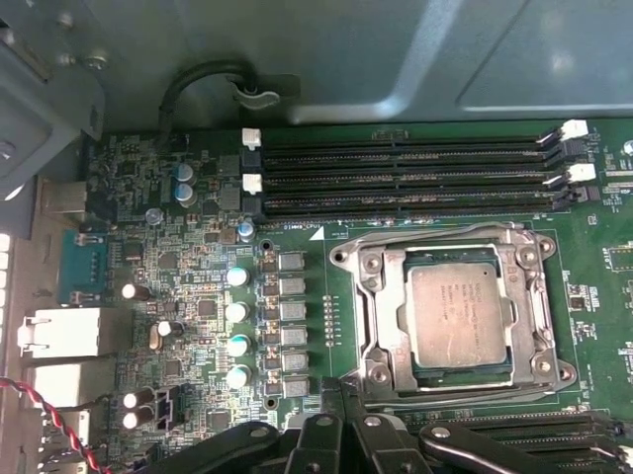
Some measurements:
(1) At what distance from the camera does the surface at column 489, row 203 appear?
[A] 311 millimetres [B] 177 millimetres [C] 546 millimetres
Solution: B
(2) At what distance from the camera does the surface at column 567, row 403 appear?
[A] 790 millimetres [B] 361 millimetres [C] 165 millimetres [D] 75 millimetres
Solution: C
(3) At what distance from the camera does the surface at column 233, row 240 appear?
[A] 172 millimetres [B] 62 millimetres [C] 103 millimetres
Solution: A
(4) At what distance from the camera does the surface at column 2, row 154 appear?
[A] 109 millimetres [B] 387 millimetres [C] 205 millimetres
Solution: A
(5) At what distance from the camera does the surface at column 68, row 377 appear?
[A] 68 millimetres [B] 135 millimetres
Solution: B
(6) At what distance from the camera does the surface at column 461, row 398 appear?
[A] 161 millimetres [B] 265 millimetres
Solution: A
